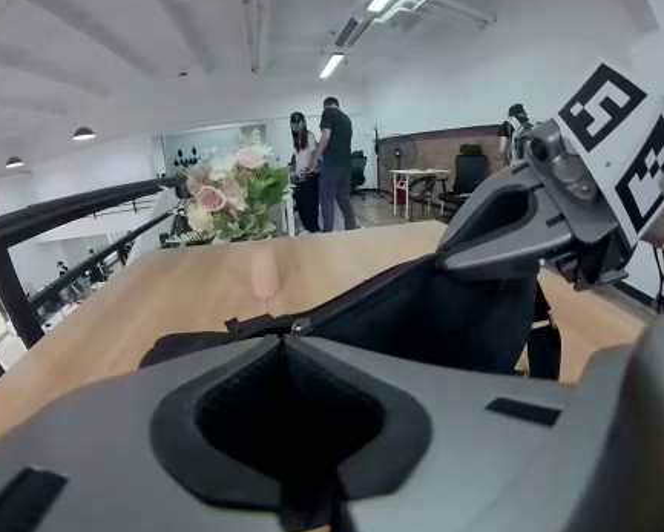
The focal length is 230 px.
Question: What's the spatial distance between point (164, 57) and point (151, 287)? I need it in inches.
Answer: 208.4

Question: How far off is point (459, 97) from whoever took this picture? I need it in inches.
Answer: 109.4

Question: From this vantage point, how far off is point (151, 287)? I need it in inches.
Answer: 18.6

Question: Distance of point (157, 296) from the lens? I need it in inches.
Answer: 17.4

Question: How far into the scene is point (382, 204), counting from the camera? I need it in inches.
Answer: 176.9

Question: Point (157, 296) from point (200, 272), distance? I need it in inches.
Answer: 5.6

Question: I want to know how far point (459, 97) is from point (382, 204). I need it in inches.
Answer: 90.6

